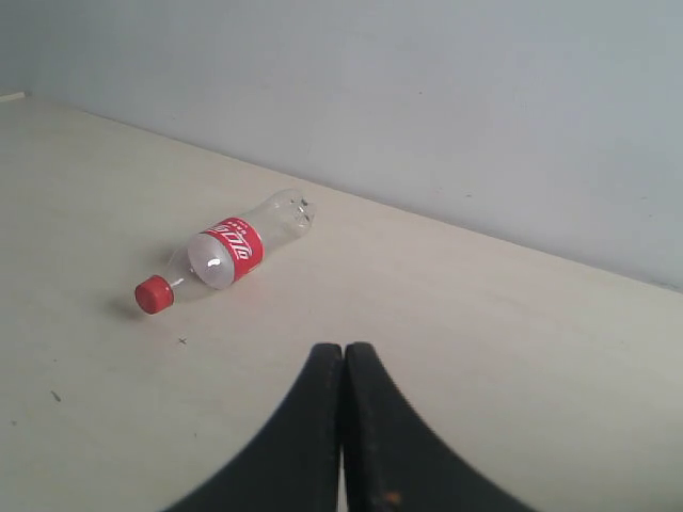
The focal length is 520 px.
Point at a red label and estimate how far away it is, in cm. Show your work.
Position in the image: (240, 239)
Edges: (223, 221), (252, 269)
Apparent span = √((252 − 223)² + (269 − 221)²) = 56 px
Actual span ≈ 5.9 cm
Distance = focal length × actual span ÷ apparent span = 520 × 5.9 ÷ 56 = 54.8 cm
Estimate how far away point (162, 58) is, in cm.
80.7
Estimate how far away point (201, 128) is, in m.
0.844
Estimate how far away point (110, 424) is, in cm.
39.8
